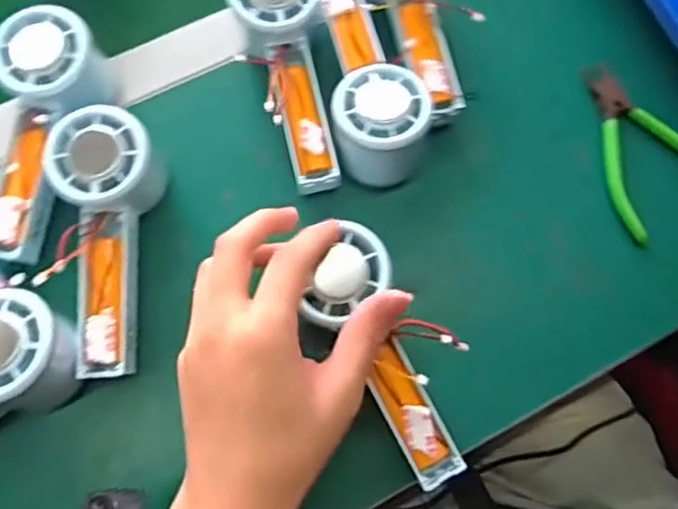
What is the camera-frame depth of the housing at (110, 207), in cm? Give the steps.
Edge pixels: (88, 105), (133, 376)
Physical size across the view ~ 16.4 cm
Size in pixels = sqrt((133 - 88)**2 + (376 - 105)**2) = 275 px
Focal length ~ 650 px
Depth = focal length * physical size / size in pixels = 650 * 16.4 / 275 = 38.8 cm
